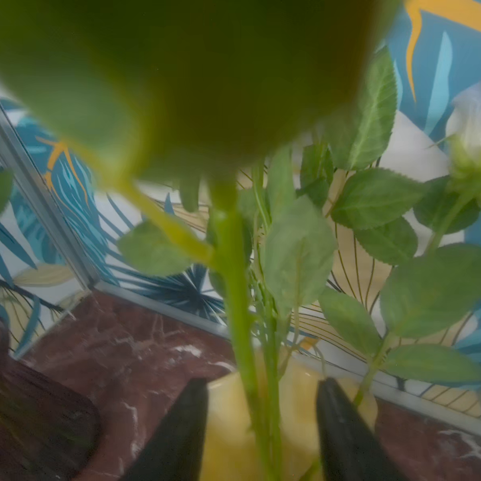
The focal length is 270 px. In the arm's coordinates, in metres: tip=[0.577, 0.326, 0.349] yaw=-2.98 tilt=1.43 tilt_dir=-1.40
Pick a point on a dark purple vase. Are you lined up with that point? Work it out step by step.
Dark purple vase: pixel (25, 423)
Spot straight below the gripper: below the image
Offset right in the image ≈ -0.271 m
Offset up in the image ≈ 0.081 m
Image right, in the arm's axes = (cos(yaw), sin(yaw)) = (cos(-2.98), sin(-2.98)) = (-0.987, -0.161)
Image up, in the arm's axes = (-sin(yaw), cos(yaw)) = (0.161, -0.987)
Move = offset right × image right + offset up × image up = -0.271 × (-0.987, -0.161) + 0.081 × (0.161, -0.987) = (0.281, -0.036) m
Goal = tip + move = (0.577, 0.326) + (0.281, -0.036) = (0.858, 0.290) m
Distance to move = √(0.281² + (-0.036)²) = 0.283 m
Lined up (within 0.02 m)? 0.283 ≥ 0.02, so no
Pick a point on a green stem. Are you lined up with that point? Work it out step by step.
Green stem: pixel (465, 196)
Spot straight below the gripper: below the image
Offset right in the image ≈ 0.126 m
Offset up in the image ≈ 0.102 m
Image right, in the arm's axes = (cos(yaw), sin(yaw)) = (cos(-2.98), sin(-2.98)) = (-0.987, -0.161)
Image up, in the arm's axes = (-sin(yaw), cos(yaw)) = (0.161, -0.987)
Move = offset right × image right + offset up × image up = 0.126 × (-0.987, -0.161) + 0.102 × (0.161, -0.987) = (-0.108, -0.121) m
Goal = tip + move = (0.577, 0.326) + (-0.108, -0.121) = (0.469, 0.205) m
Distance to move = √((-0.108)² + (-0.121)²) = 0.162 m
Lined up (within 0.02 m)? 0.162 ≥ 0.02, so no
